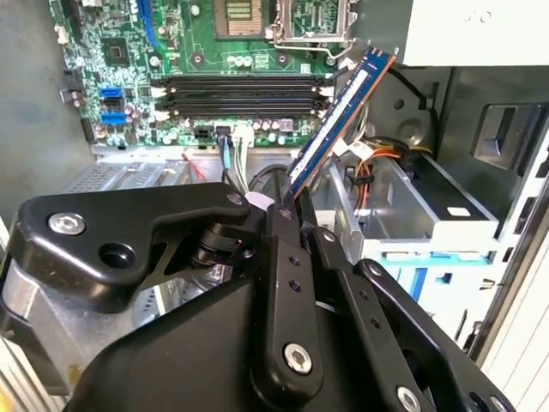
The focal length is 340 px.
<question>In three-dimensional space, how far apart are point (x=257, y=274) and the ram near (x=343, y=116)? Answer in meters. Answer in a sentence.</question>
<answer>The distance is about 0.073 metres.</answer>
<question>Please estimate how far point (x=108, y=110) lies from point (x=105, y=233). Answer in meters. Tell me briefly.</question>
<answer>Just about 0.296 metres.</answer>
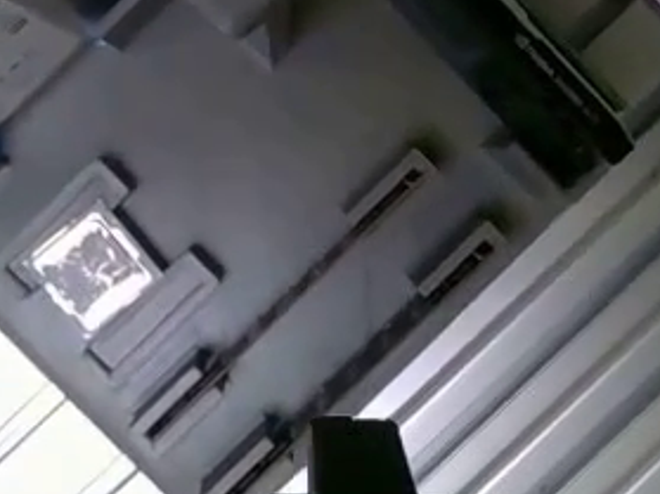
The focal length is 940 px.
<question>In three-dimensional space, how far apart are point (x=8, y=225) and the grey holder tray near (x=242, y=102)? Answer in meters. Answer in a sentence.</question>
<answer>The distance is about 0.099 metres.</answer>
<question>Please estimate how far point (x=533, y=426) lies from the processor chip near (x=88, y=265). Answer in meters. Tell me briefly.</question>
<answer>Just about 0.180 metres.</answer>
